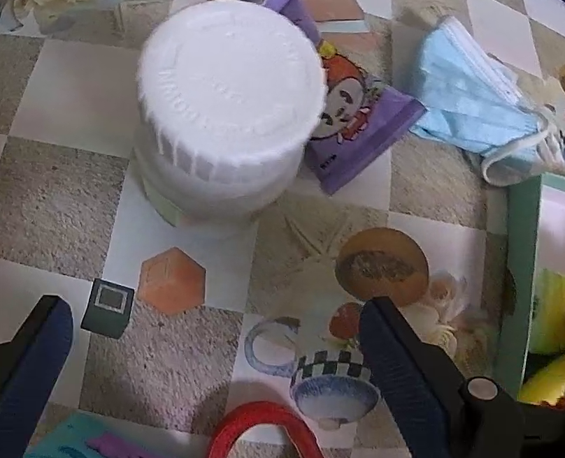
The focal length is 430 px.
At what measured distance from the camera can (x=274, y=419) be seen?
0.17 m

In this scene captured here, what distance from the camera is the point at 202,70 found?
0.330 feet

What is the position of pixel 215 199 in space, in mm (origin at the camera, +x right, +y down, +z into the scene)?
(-20, -9, 124)

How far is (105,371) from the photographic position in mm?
174

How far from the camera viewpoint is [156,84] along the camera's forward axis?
97mm

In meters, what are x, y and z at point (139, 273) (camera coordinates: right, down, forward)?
(-0.064, 0.021, 0.185)

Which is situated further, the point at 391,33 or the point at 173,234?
the point at 391,33

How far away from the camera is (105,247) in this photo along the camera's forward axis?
183 millimetres

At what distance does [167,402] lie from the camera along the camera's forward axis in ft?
0.58

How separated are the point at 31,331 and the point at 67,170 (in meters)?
0.12

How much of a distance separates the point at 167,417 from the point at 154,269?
0.07m

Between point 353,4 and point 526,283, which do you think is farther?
point 353,4

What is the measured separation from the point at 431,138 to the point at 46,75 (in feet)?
0.70

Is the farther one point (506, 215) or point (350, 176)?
point (506, 215)

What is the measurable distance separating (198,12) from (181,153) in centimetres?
4.0

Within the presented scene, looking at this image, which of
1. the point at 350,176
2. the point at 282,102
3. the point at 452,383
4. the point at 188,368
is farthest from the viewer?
the point at 350,176

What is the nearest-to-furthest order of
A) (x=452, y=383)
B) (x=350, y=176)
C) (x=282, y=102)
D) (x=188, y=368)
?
1. (x=452, y=383)
2. (x=282, y=102)
3. (x=188, y=368)
4. (x=350, y=176)

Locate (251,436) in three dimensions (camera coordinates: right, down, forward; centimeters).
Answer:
(-1.1, 9.7, 18.4)

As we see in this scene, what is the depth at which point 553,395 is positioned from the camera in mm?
172

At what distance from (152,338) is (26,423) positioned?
4.16 inches

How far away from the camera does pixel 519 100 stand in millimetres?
232

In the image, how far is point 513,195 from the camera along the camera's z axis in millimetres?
231

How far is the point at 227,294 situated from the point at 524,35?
0.952 ft
